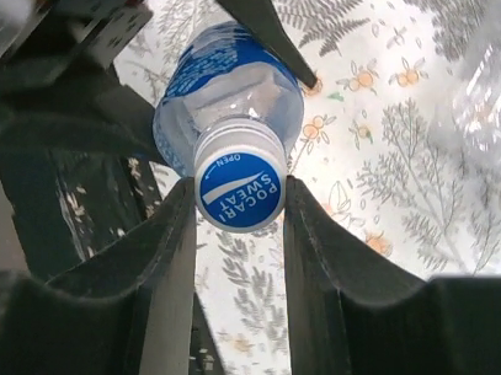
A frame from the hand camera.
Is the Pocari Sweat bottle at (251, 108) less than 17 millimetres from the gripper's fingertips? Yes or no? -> No
